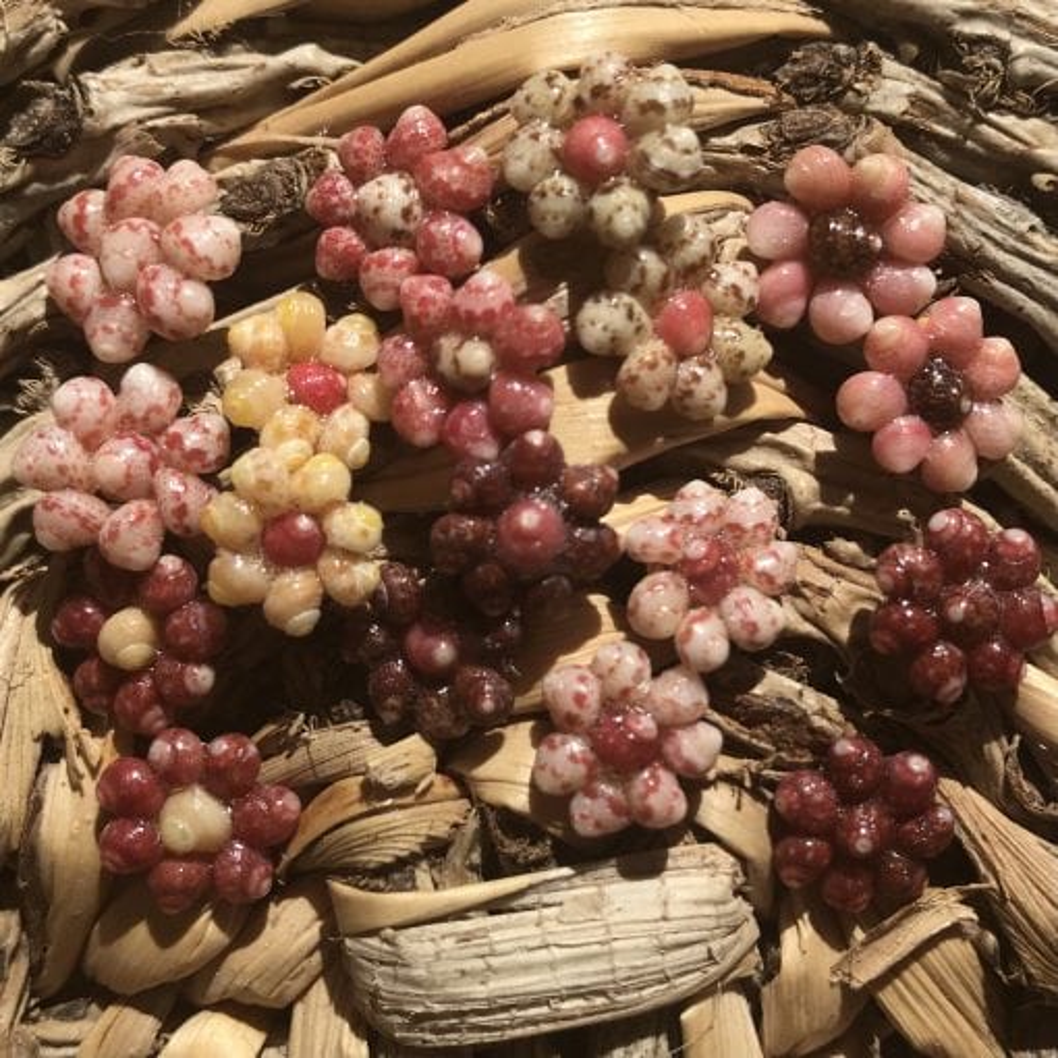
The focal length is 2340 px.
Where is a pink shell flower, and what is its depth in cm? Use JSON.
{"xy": [845, 245], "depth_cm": 23.5}
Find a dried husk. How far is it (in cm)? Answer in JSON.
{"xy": [557, 949], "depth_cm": 23.6}
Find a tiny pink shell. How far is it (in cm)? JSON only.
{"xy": [783, 293], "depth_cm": 23.9}
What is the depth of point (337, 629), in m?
0.245
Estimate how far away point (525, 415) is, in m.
0.231
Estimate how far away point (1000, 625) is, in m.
0.236
